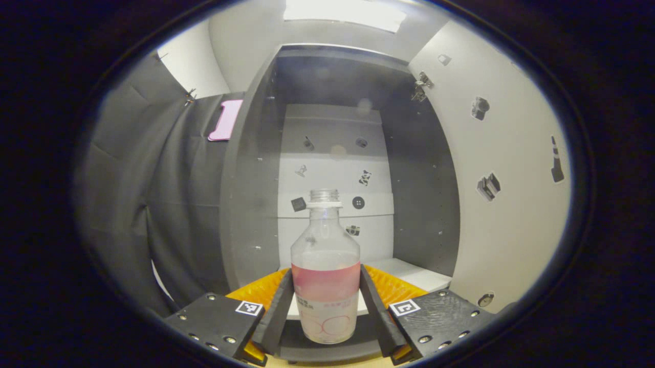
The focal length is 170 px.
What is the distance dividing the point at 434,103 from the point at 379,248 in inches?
19.79

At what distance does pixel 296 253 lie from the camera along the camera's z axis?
12.3cm

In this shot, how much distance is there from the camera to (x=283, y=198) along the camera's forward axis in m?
0.474

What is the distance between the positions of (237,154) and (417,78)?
1.534 feet

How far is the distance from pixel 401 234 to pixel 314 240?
0.422 metres

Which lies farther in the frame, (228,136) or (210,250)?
(228,136)

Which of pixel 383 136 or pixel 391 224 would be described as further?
pixel 383 136

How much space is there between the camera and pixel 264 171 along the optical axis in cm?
32.0

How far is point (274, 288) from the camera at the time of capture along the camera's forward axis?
0.101 m

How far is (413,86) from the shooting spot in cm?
32.5

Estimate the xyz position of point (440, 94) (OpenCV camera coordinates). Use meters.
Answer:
(0.251, -0.226, 0.238)

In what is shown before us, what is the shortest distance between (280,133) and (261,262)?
424 mm

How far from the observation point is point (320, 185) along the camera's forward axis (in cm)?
49.7

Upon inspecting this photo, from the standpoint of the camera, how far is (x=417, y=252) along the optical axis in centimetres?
35.2

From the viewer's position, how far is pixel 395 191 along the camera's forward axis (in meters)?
0.499

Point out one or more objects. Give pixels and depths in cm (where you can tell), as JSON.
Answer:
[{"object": "dark grey cabinet", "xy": [256, 194], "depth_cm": 26.5}, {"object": "white sticker-dotted cabinet door", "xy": [506, 204]}]

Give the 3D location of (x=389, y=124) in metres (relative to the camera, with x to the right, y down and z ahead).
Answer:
(0.229, -0.249, 0.521)
